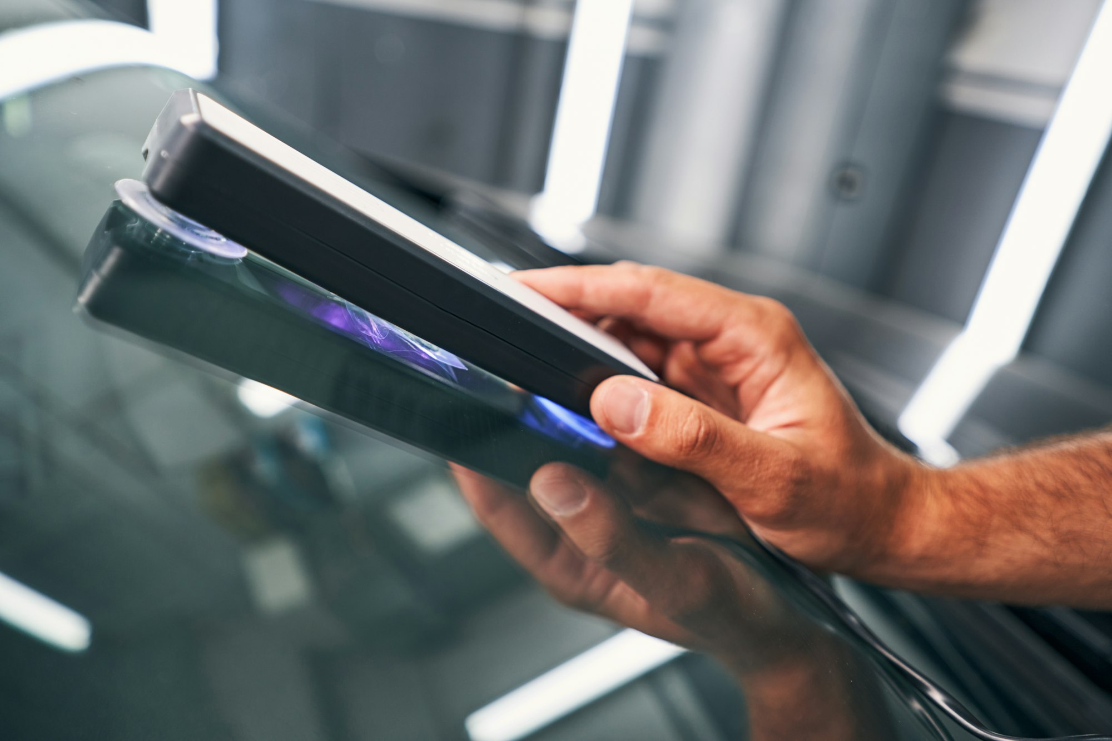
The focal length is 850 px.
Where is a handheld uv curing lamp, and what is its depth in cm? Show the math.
Position in the image: (369, 254)
Edge pixels: (151, 129), (654, 378)
Size in the image = sqrt((654 - 151)**2 + (378 - 129)**2) = 561 px
Physical size ~ 18.5 cm
Depth = focal length * physical size / size in the image = 850 * 18.5 / 561 = 28.0 cm
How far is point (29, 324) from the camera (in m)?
0.26
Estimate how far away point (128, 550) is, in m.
0.22
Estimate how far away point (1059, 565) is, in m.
0.41
